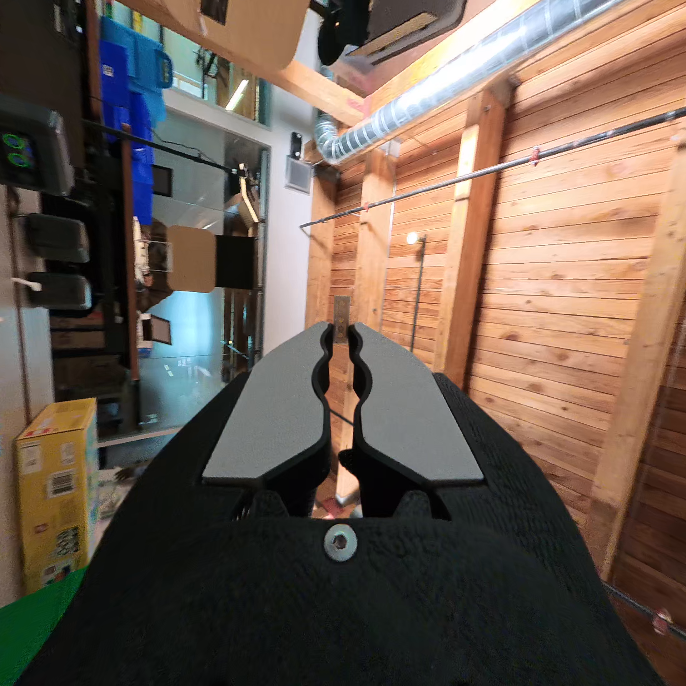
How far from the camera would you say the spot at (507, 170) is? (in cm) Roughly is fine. 244 centimetres
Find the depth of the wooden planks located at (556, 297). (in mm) 2197 millimetres
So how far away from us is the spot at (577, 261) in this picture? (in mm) 2088 millimetres
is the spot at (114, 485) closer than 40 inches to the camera no
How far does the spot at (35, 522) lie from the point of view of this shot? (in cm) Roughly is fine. 35 centimetres
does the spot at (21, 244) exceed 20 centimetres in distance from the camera yes
